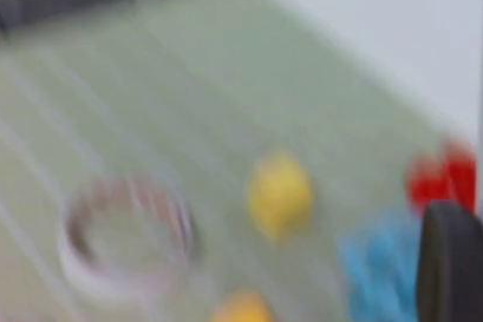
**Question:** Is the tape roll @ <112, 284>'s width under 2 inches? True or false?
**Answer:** false

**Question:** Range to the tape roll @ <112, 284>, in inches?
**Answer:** 18.4

